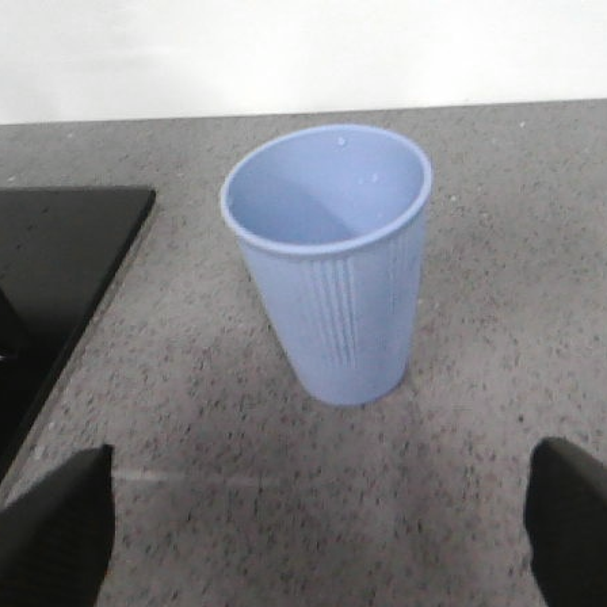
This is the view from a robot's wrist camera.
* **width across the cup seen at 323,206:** 71 mm.
